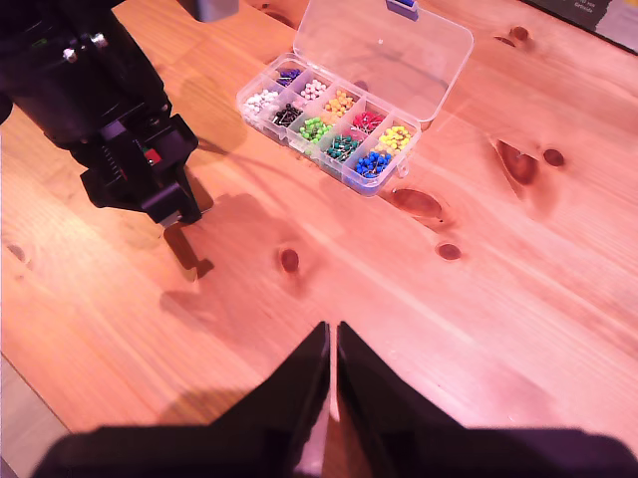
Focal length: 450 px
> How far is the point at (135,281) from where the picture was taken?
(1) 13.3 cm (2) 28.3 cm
(2)
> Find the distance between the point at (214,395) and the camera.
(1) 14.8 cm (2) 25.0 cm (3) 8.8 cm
(2)
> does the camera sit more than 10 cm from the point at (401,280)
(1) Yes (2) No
(1)
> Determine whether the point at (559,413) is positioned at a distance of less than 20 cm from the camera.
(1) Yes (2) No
(2)
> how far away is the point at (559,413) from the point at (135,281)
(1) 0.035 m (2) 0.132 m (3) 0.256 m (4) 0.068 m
(3)
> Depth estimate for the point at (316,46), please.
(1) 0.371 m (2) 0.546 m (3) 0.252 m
(1)
